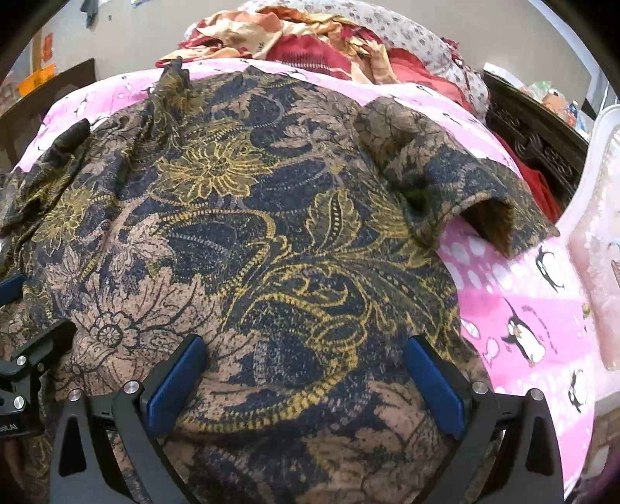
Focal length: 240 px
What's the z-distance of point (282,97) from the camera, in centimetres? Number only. 20.6
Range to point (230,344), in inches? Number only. 4.0
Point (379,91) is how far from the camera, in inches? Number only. 13.7
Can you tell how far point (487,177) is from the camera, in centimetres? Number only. 9.6
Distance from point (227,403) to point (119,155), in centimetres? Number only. 22.3
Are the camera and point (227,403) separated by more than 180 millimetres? No.
